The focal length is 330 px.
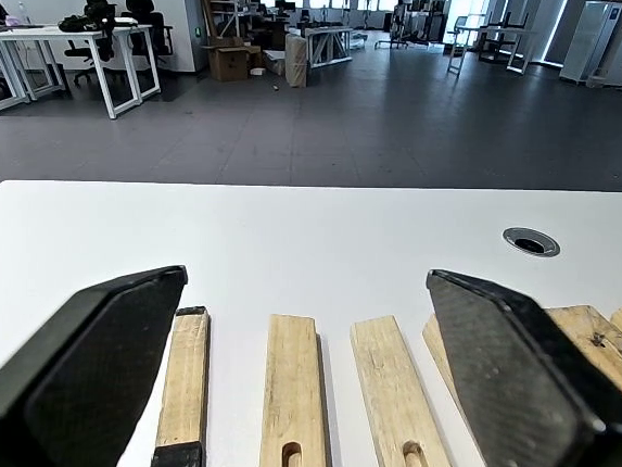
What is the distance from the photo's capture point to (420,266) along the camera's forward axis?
335mm

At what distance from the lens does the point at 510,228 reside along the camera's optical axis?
40.2 cm

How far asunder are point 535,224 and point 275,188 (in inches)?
13.41

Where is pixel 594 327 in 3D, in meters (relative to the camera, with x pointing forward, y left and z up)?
(0.238, -0.212, -0.070)

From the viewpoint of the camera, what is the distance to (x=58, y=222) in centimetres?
38.5

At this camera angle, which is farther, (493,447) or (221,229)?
(221,229)

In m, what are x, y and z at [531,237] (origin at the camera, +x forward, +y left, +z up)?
(0.386, -0.260, -0.005)

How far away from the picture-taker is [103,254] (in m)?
0.337

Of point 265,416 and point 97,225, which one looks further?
point 97,225

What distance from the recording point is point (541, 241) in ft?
1.240

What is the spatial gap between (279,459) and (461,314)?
0.141m

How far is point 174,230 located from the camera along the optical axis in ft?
1.236

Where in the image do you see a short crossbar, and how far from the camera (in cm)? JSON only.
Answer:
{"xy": [181, 401], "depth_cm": 19.6}

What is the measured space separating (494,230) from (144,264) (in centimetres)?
39.3

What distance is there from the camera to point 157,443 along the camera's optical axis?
17.6 centimetres

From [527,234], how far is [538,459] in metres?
0.409

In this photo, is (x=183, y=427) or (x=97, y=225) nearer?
(x=183, y=427)

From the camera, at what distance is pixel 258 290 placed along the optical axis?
0.299 metres
